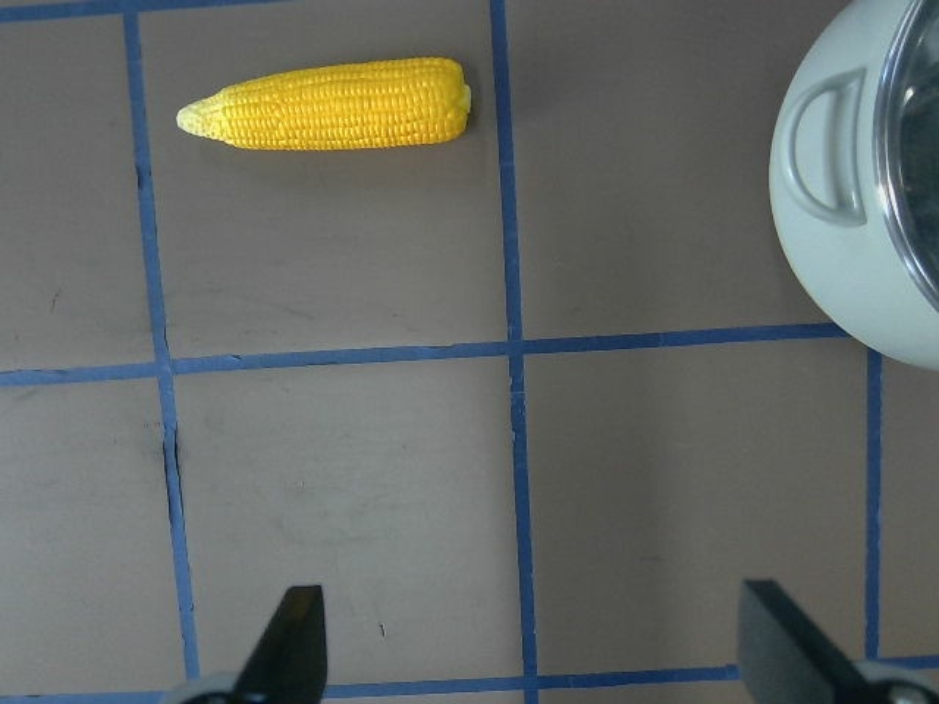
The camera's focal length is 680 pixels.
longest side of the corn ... 0.189 m
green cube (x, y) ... not found
